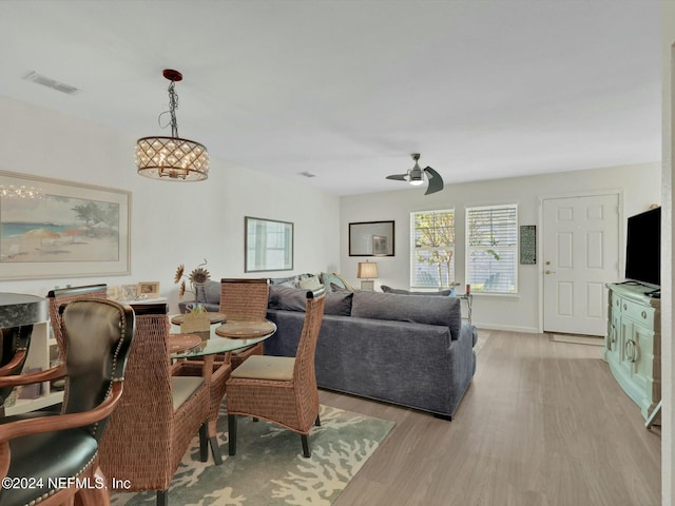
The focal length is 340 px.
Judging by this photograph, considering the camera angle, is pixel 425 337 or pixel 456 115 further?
pixel 456 115

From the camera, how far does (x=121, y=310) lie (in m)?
1.08

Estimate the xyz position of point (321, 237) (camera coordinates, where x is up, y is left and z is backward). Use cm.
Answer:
(30, 32, -663)

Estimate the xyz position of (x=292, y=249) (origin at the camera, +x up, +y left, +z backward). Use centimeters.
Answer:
(6, 77, -587)

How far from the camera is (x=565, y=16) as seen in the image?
6.00 ft

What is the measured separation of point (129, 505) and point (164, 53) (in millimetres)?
2532

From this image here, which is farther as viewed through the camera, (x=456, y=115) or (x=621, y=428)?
(x=456, y=115)

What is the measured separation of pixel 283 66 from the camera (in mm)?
2330

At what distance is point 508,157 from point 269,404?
409 cm

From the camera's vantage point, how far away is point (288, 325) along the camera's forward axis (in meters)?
3.12

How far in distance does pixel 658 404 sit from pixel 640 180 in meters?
3.64

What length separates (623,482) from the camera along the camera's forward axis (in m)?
1.84

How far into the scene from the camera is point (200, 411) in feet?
6.30

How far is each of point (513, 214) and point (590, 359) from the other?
2.44 metres

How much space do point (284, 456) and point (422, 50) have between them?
2.65 metres

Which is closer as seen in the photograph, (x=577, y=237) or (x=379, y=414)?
(x=379, y=414)

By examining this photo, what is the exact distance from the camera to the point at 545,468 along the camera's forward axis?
1.96 metres

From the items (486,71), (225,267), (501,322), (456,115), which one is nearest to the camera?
(486,71)

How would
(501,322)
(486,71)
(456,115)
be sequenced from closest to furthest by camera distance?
(486,71) → (456,115) → (501,322)

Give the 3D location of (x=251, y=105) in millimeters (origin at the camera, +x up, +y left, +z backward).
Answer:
(1262, 737, -2936)

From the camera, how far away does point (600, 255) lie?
4941 millimetres

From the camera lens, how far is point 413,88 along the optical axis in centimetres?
262

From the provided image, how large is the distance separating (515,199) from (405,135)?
2.85 metres
